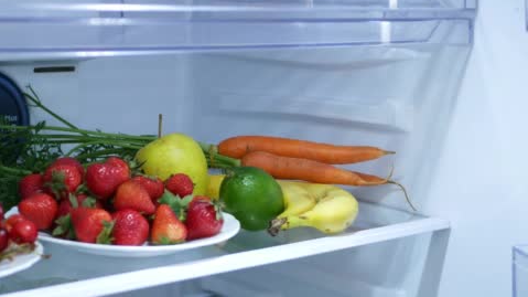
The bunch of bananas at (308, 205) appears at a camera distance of 56.7 in.
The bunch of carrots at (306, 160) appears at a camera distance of 60.6 in.
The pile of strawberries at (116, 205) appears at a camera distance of 52.2 in.
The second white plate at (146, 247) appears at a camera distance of 50.2 in.
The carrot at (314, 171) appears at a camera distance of 60.0 in.
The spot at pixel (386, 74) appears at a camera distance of 61.1 in.
